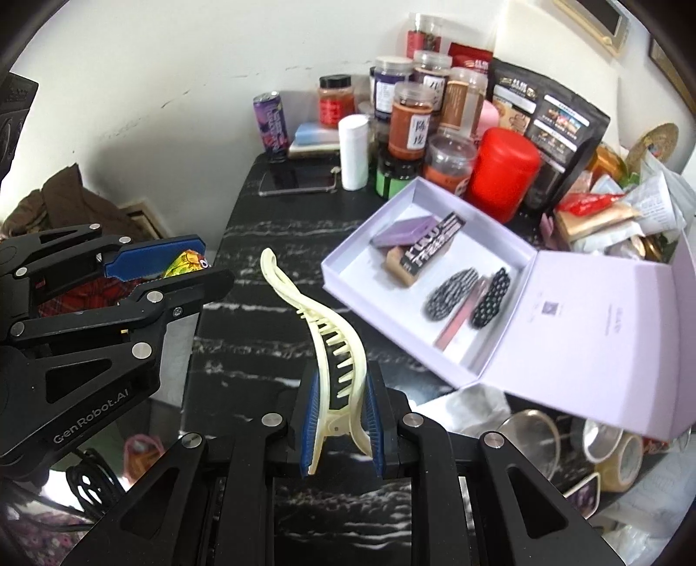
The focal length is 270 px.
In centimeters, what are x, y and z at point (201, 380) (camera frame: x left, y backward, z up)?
(18.8, -30.8, -11.1)

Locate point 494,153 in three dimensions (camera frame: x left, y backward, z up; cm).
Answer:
(-22.1, -30.4, 20.9)

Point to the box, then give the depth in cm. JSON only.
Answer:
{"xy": [348, 270], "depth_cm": 36.9}

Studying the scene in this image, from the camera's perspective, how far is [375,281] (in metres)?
0.360

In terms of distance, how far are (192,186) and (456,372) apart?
0.769m

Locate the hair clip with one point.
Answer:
(326, 331)

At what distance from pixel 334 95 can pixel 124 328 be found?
492mm

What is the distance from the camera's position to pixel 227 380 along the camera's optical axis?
308 millimetres

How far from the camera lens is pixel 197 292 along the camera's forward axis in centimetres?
10.4

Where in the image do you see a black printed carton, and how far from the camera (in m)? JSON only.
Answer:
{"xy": [431, 248], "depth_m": 0.311}

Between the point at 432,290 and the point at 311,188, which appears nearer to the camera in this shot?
the point at 432,290

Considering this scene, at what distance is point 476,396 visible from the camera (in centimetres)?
28.2

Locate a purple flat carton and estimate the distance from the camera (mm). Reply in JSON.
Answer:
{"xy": [405, 231], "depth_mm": 321}

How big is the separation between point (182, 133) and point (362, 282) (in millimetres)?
574

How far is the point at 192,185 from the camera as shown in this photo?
62.6 cm

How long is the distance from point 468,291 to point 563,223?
235 millimetres

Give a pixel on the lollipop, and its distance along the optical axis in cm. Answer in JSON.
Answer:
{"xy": [185, 264], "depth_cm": 11.7}

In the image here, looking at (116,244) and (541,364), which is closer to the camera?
(116,244)

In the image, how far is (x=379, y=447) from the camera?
69mm

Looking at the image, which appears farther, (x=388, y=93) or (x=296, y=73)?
(x=296, y=73)

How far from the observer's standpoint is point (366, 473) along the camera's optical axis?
25.3 centimetres

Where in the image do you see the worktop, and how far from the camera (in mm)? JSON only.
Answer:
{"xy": [261, 340], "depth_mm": 333}

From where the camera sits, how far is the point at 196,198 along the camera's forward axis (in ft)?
2.200
